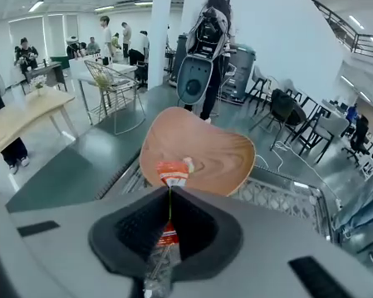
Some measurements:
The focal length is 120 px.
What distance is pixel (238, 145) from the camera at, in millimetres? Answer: around 303 mm
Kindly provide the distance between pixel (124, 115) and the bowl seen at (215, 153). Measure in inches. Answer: around 60.0 in
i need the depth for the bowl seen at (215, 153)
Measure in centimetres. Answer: around 33.2 cm
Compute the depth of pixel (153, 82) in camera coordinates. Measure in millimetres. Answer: around 2240 mm
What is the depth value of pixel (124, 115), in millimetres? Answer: around 1479 mm
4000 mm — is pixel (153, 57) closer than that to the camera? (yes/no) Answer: yes
